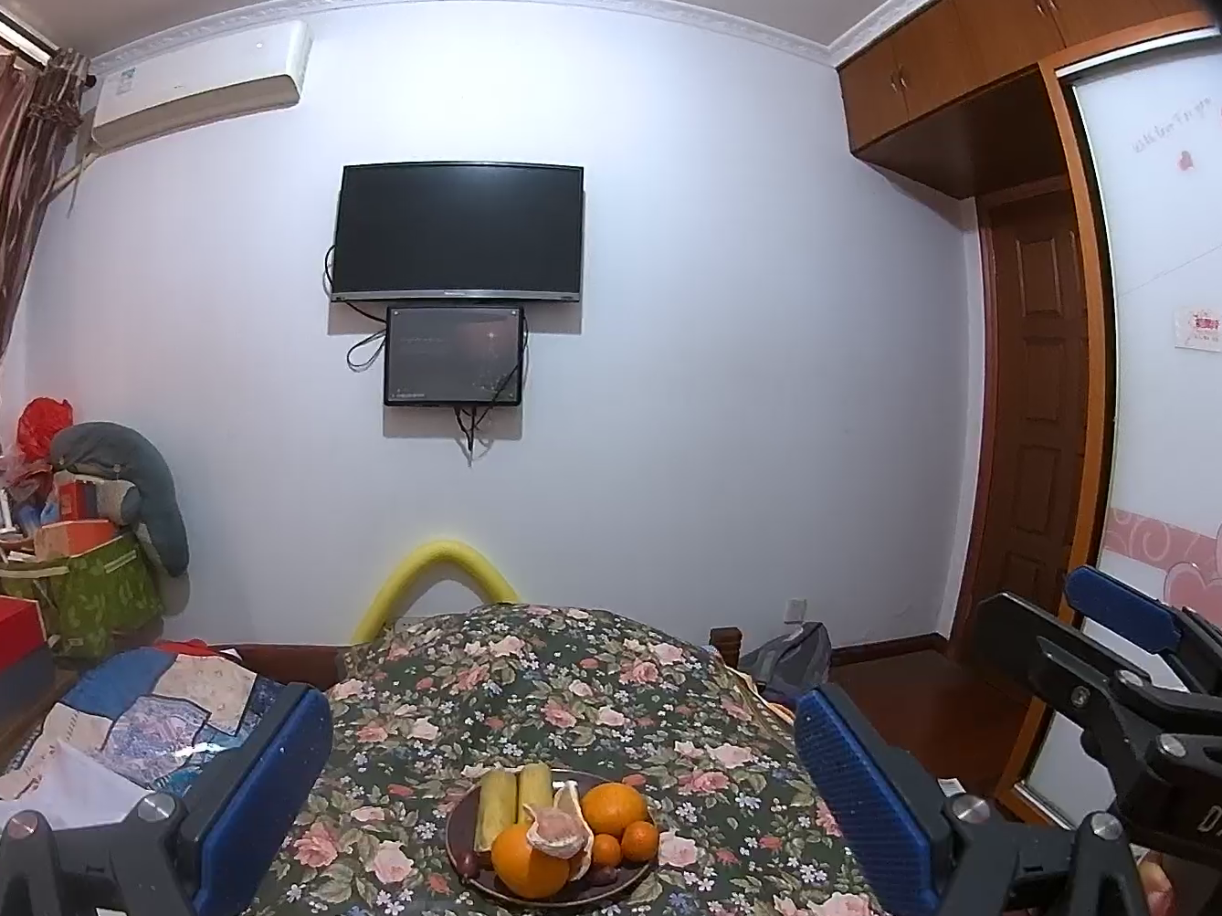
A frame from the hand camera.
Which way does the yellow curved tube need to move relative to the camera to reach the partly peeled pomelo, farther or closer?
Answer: Closer.
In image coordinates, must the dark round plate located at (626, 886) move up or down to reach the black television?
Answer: Up.
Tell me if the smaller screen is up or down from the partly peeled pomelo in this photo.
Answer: Up.
